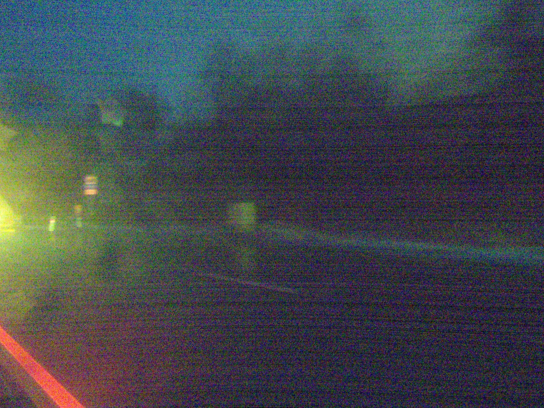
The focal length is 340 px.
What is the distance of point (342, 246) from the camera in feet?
42.1

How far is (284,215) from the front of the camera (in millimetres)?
16943

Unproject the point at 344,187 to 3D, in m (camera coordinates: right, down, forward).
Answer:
(3.52, -0.79, 16.41)

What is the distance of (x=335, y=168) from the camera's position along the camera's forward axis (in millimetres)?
16199

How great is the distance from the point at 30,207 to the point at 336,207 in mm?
30731

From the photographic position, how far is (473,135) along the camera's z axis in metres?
11.6

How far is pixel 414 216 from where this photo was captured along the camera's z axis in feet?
41.7

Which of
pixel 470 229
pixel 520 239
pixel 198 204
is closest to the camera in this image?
pixel 520 239

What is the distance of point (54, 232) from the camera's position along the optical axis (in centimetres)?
2238

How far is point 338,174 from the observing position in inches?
652

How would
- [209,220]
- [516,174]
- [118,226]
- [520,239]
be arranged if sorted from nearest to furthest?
[520,239] < [516,174] < [209,220] < [118,226]

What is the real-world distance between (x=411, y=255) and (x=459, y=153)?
4.69 metres

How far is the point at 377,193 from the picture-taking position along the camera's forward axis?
15.1 m

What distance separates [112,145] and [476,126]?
1320 inches

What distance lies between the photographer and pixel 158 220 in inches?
935

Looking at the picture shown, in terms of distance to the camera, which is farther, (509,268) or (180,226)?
(180,226)

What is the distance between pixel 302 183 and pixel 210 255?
22.6ft

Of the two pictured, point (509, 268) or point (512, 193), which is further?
point (512, 193)

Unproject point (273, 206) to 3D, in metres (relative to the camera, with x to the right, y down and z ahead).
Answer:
(0.06, 0.11, 18.17)

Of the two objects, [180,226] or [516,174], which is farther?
[180,226]

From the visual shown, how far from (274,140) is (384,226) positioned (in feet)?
31.0

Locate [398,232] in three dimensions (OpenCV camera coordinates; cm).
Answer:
(466, 101, 1261)

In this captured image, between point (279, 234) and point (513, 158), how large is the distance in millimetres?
9260
